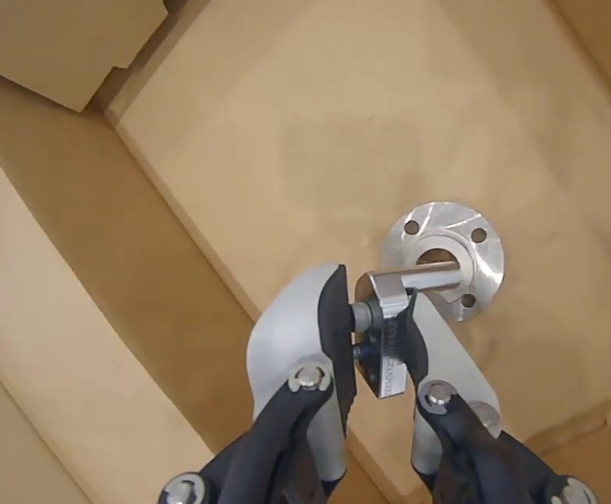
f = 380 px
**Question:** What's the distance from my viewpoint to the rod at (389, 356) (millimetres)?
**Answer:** 128 mm.

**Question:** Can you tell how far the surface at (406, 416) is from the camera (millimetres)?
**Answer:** 186 mm.

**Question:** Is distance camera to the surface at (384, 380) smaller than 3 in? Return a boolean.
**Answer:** False

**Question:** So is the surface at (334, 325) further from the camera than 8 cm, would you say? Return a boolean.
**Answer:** True

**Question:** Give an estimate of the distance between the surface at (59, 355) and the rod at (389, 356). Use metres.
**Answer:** 0.189 m.

